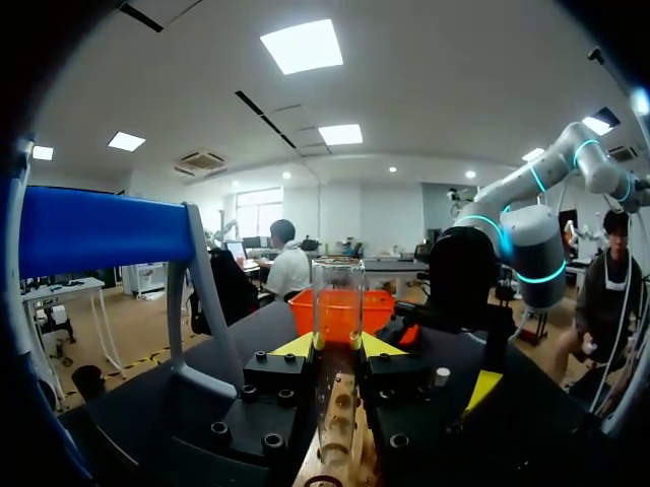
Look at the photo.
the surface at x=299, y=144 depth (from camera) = 324 cm
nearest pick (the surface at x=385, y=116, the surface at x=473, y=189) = The surface at x=385, y=116
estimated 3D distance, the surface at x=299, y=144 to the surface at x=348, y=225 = 247 cm
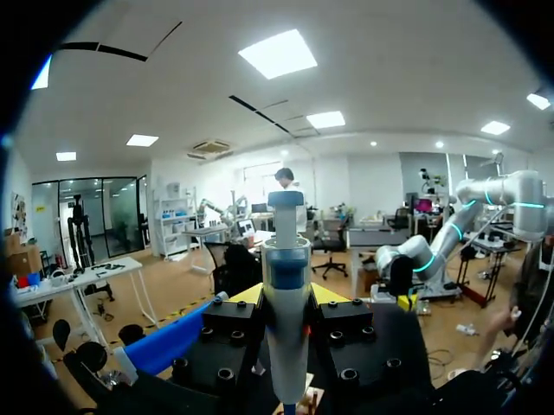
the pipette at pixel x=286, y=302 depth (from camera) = 8 cm
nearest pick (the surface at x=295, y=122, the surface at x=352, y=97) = The surface at x=352, y=97
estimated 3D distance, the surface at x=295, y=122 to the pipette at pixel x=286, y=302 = 344 cm
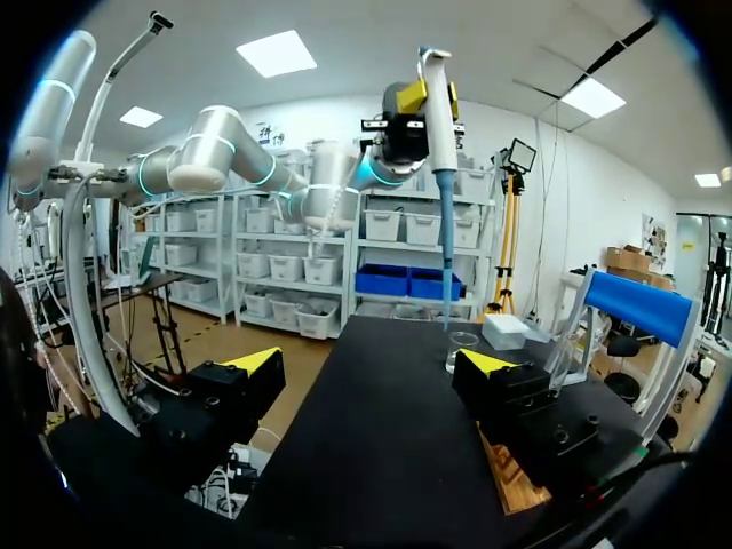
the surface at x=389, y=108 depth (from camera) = 27 cm
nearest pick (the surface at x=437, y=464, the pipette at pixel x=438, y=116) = The pipette at pixel x=438, y=116
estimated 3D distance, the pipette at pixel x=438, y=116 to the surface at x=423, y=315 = 214 cm
